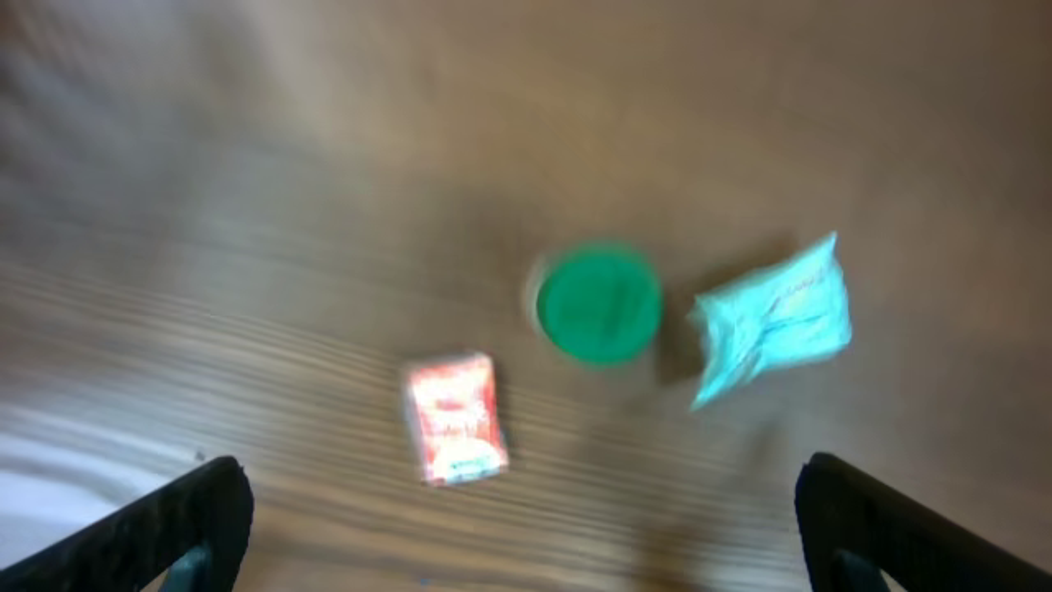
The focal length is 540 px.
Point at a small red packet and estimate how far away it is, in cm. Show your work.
Location: (452, 418)
Endpoints: (409, 427), (497, 412)
Size in pixels = √((497 - 409)² + (427 - 412)²) = 89 px
Real size ≈ 5.3 cm
Distance from the camera = focal length · real size / size in pixels = 540 · 5.3 / 89 = 32.2 cm
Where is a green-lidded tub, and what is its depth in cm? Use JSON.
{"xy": [599, 303], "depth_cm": 27.4}
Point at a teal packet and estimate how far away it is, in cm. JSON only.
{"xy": [773, 321], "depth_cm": 34.5}
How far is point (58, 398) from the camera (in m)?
0.317
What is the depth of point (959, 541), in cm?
6.7
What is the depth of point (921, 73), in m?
0.386
